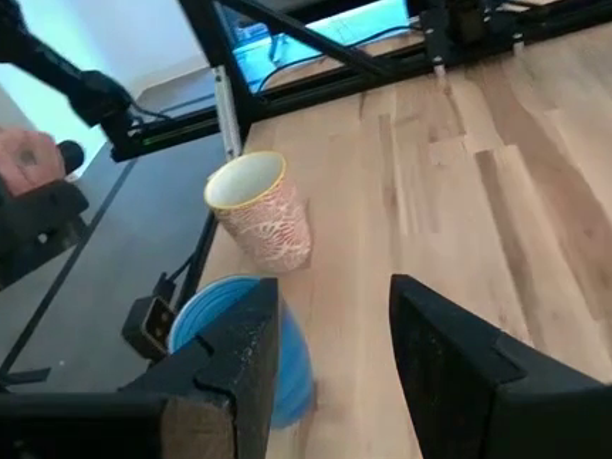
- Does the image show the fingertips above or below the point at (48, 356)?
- Above
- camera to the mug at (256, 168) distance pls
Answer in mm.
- 467 millimetres
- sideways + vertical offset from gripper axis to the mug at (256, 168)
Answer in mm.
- Left by 47 millimetres, down by 62 millimetres
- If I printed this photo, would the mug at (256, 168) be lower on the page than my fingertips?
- No
